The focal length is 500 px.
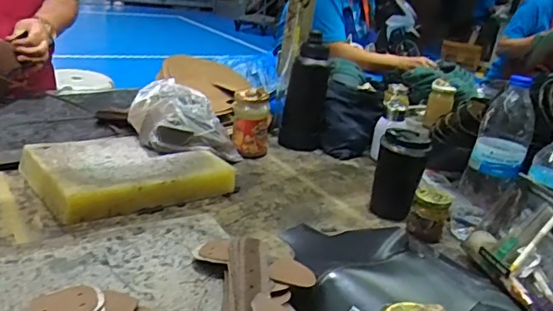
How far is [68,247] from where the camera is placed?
58.2 centimetres

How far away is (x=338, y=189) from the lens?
3.190 feet

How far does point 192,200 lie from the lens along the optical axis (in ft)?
2.764

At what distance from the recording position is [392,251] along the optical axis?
0.681 metres

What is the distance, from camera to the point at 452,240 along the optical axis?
840 millimetres

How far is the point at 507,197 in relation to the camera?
764mm

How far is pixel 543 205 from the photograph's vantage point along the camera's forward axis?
2.237 ft

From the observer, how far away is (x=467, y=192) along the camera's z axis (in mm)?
921

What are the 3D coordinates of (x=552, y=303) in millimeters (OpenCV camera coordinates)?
(340, 183, 617)

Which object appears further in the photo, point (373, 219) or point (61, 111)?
point (61, 111)

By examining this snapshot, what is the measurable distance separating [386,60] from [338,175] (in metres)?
0.728

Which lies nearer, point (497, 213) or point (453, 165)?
point (497, 213)

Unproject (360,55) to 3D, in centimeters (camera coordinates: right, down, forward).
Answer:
(26.6, -31.7, 158.1)

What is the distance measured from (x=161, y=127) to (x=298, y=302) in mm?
429

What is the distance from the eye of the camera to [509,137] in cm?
76.2

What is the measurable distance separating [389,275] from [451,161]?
392 millimetres

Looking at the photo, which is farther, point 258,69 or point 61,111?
point 258,69

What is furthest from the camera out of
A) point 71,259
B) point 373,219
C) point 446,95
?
point 446,95

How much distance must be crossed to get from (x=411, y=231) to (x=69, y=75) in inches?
63.68

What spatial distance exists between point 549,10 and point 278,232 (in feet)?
5.754

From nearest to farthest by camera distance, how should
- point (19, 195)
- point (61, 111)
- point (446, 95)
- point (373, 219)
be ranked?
point (19, 195) → point (373, 219) → point (61, 111) → point (446, 95)

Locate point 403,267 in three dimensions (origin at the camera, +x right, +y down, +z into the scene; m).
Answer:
(0.165, 0.147, 0.656)

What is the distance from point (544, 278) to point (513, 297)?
48 millimetres
